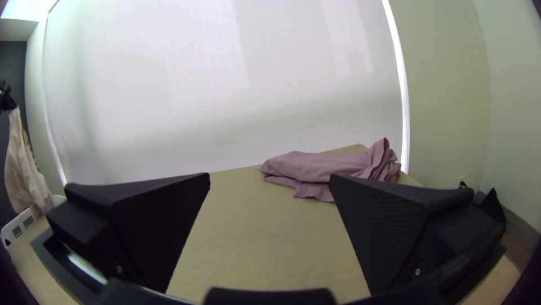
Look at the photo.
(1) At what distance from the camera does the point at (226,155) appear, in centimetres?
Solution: 64.8
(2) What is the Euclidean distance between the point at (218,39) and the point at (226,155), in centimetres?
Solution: 39.2
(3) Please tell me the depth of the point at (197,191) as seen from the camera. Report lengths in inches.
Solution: 3.5
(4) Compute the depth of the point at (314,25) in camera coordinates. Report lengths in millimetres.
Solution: 572
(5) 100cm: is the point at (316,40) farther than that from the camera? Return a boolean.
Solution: False
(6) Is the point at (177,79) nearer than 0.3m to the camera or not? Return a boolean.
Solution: False
